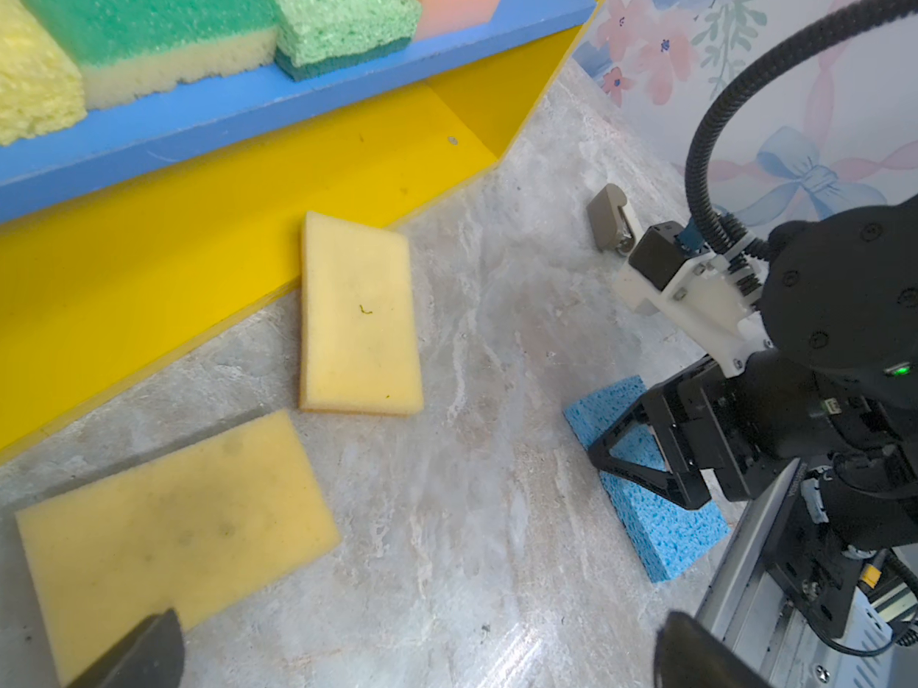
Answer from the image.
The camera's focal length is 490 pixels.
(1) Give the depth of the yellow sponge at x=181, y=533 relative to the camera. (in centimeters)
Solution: 21.5 centimeters
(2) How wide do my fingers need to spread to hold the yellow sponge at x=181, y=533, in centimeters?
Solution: 6.8 centimeters
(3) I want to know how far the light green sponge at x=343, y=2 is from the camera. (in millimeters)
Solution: 185 millimeters
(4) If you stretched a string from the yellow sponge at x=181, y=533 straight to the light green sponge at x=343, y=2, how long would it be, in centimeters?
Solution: 21.1 centimeters
